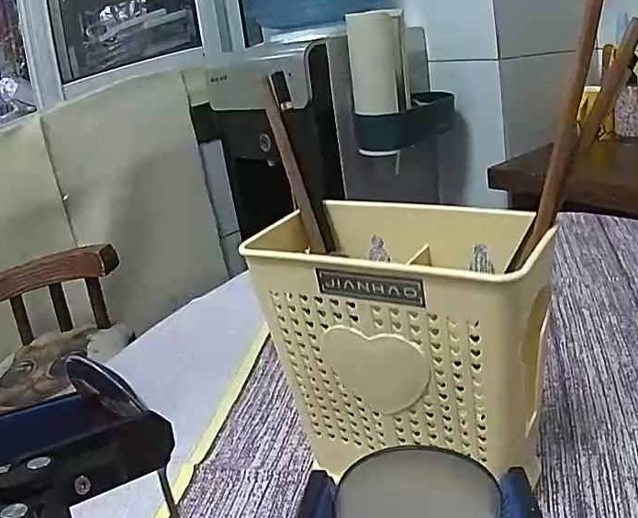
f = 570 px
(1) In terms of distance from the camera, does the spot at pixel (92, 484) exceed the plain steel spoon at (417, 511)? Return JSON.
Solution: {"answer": true}
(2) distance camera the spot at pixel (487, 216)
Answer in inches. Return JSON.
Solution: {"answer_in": 10.3}
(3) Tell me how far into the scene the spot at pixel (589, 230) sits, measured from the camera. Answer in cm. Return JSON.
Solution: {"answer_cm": 59.2}
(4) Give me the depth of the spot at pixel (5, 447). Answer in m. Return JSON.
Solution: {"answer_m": 0.171}
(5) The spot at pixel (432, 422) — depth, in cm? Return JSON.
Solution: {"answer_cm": 25.2}
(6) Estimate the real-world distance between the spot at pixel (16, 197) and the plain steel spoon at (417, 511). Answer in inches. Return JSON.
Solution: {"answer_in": 38.7}
